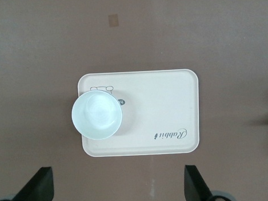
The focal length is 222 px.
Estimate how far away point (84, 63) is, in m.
0.566
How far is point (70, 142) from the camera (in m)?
0.591
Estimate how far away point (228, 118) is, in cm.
57.9
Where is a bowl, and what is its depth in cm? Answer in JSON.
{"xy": [96, 113], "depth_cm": 56.3}
